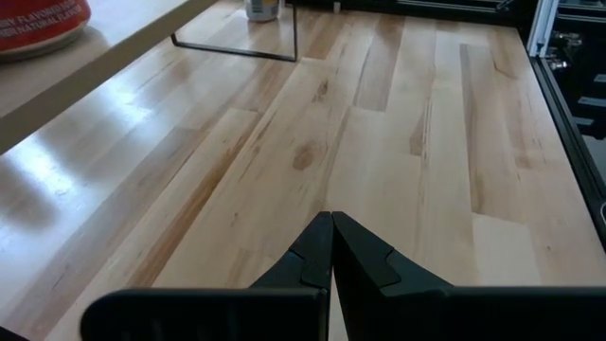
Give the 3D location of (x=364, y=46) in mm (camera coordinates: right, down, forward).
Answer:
(90, -193, 468)

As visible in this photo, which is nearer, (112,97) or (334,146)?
(334,146)

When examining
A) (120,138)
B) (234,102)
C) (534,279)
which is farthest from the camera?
(234,102)

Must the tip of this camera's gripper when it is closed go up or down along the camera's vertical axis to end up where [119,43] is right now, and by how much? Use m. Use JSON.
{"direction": "up", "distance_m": 0.084}

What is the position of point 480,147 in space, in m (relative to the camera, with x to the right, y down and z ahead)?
(0.181, -0.027, 0.314)

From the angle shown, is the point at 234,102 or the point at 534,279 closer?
the point at 534,279

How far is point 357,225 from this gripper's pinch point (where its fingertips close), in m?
0.02

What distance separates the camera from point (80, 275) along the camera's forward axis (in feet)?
0.72

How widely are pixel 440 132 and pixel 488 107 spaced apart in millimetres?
83

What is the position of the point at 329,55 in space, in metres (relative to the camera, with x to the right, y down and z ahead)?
(0.037, -0.172, 0.449)

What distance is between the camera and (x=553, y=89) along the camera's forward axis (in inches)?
15.24

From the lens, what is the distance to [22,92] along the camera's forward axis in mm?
121

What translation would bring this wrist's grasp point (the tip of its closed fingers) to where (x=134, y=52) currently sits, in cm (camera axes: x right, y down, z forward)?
(-10.1, -8.3, 5.2)

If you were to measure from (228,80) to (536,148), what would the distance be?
0.36 meters

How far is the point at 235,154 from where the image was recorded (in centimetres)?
30.6

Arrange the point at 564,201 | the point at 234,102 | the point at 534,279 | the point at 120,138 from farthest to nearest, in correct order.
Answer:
the point at 234,102 → the point at 120,138 → the point at 564,201 → the point at 534,279

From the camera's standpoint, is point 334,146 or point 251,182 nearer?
point 251,182

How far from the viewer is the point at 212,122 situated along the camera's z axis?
341 mm

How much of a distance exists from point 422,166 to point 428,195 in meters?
0.04

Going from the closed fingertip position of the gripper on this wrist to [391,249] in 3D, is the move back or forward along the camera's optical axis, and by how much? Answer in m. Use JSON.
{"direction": "back", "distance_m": 0.035}

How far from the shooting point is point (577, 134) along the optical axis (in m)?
0.33

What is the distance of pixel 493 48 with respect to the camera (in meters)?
0.46

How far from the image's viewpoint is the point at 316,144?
316 mm

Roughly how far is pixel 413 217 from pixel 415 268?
0.20m

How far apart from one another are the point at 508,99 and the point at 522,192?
15.7 cm

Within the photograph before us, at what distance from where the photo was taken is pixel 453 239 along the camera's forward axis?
241 millimetres

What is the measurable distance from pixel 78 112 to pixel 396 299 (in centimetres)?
42.3
